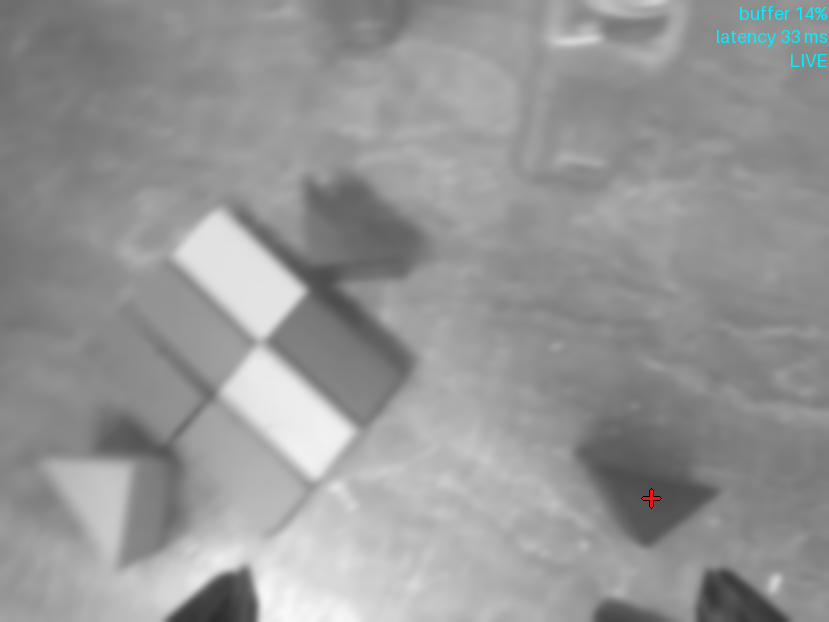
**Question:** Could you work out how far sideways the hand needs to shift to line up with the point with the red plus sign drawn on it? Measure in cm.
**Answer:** right 7.2 centimetres

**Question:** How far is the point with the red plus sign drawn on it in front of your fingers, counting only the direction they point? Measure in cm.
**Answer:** 8.2 centimetres

